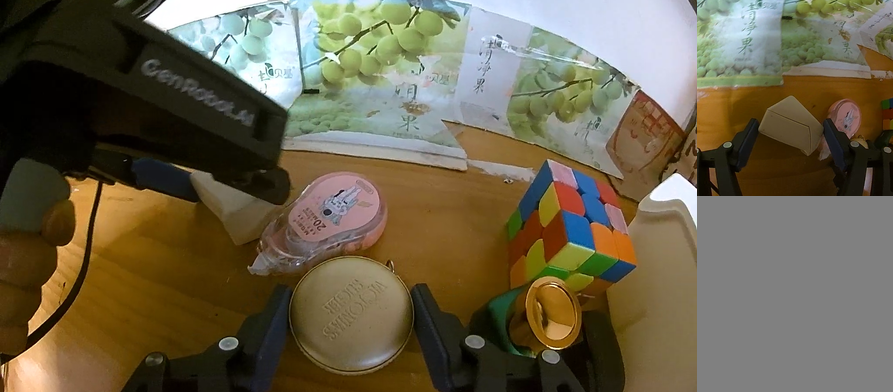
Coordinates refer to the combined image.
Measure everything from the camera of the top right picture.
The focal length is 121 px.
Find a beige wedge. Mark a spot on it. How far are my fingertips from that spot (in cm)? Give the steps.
Where the fingertips would meet: pixel (789, 120), depth ≈ 13.1 cm
Beige wedge: pixel (790, 128), depth ≈ 10.6 cm
Ahead = object depth − fingertip depth = 10.6 − 13.1 = -2.5 cm
Right of the fingertips ≈ 0.1 cm
Down from the fingertips ≈ 0.0 cm
Distance = √(ahead² + right² + down²) = √((-2.5)² + 0.1² + 0.0²) = 2.5 cm
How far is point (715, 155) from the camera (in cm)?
5.9
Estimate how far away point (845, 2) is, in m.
0.13
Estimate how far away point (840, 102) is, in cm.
13.4
